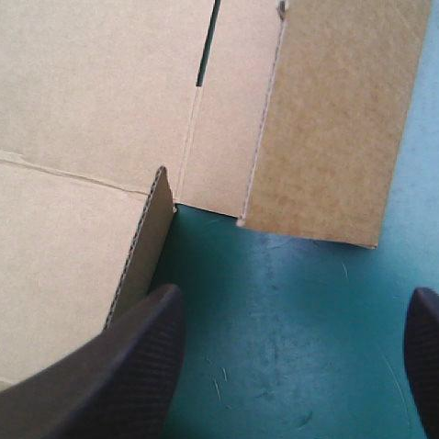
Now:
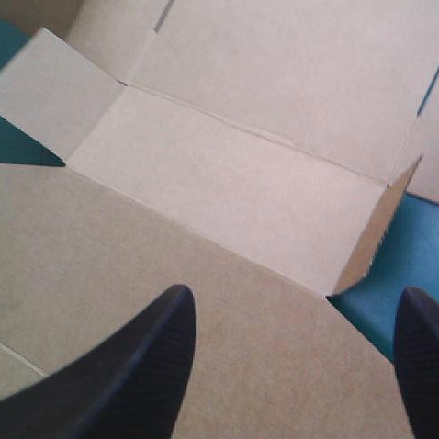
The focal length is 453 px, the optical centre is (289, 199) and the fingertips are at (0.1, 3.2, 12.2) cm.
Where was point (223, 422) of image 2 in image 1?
out of view
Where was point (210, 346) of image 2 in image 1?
out of view
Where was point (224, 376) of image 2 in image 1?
out of view
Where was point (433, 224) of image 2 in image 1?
[250, 252]
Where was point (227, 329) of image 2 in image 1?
out of view
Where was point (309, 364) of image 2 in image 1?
out of view
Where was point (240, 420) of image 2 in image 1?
out of view
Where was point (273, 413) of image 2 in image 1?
out of view
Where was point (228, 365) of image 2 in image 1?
out of view
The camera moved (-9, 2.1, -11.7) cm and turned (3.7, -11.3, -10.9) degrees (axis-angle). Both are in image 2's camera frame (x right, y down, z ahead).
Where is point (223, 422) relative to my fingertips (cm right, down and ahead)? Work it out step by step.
In image 1: out of view, so can't triangulate
Depth by eye ≈ 33.5 cm
Right of the camera = (x − centre x) × depth ÷ focal length = (223 − 289) × 33.5 ÷ 453 = -4.9 cm
Down from the camera = (y − centre y) × depth ÷ focal length = (422 − 199) × 33.5 ÷ 453 = 16.5 cm
From the fingertips = (right, down, depth) − fingertips = (-4.9, 16.5, 33.5) − (0.1, 3.2, 12.2) = (-5.0, 13.3, 21.3) cm
Between the fingers? no
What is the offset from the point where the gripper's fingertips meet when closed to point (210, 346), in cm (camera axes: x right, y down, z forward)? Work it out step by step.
In image 1: out of view, so can't triangulate
Depth by eye ≈ 35.2 cm
Right of the camera = (x − centre x) × depth ÷ focal length = (210 − 289) × 35.2 ÷ 453 = -6.1 cm
Down from the camera = (y − centre y) × depth ÷ focal length = (346 − 199) × 35.2 ÷ 453 = 11.4 cm
From the fingertips = (right, down, depth) − fingertips = (-6.1, 11.4, 35.2) − (0.1, 3.2, 12.2) = (-6.2, 8.2, 23.0) cm
Between the fingers? no
